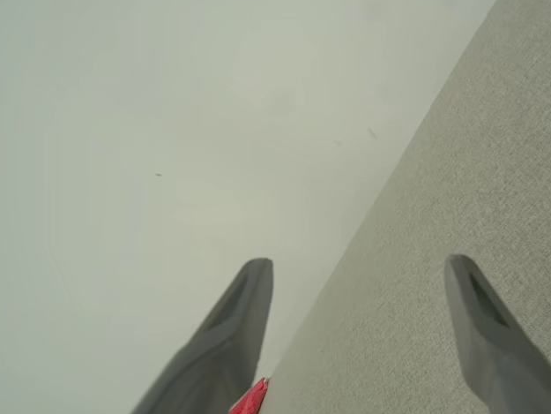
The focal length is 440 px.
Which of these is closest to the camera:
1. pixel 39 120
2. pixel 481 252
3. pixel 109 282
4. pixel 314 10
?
pixel 481 252

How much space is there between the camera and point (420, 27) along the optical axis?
0.523m

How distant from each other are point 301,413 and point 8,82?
55.8 cm

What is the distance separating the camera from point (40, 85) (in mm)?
644

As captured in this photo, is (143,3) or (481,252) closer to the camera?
(481,252)

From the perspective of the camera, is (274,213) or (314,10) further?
(274,213)

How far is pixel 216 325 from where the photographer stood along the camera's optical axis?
9.1 cm

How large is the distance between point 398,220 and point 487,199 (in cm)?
12.1

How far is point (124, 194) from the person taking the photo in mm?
706

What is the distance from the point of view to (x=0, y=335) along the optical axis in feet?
2.958

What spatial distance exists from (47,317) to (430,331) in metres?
0.806

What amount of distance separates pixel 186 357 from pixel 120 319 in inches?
32.25

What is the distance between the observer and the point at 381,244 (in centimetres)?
36.9

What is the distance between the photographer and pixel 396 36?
0.533 meters

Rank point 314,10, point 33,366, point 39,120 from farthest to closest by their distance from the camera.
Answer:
point 33,366 → point 39,120 → point 314,10

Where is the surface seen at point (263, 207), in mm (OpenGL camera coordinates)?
(-16, 0, -678)

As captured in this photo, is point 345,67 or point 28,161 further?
point 28,161

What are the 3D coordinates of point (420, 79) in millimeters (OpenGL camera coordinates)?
(186, 166, -551)

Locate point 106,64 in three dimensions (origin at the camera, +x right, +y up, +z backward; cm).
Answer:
(-20.3, 17.3, -61.5)

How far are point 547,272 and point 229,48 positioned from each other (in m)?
0.494

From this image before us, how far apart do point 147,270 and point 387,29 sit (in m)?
0.529

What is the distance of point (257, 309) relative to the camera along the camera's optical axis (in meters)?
0.100

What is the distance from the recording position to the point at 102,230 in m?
0.746
